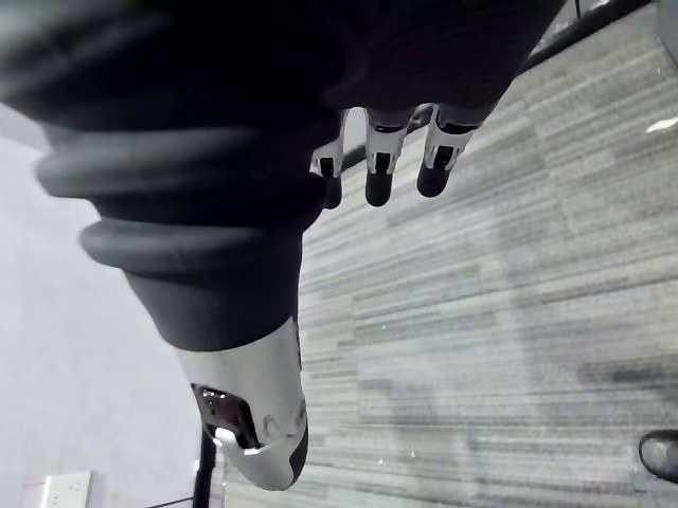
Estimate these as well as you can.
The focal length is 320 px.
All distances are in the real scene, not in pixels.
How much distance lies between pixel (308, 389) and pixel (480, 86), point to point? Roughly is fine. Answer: Roughly 85 centimetres
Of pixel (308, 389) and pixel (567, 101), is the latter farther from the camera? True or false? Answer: False
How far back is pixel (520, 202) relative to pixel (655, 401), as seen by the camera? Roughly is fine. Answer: Roughly 19 centimetres
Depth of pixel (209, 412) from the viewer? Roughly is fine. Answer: Roughly 7 centimetres
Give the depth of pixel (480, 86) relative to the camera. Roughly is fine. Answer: Roughly 7 centimetres
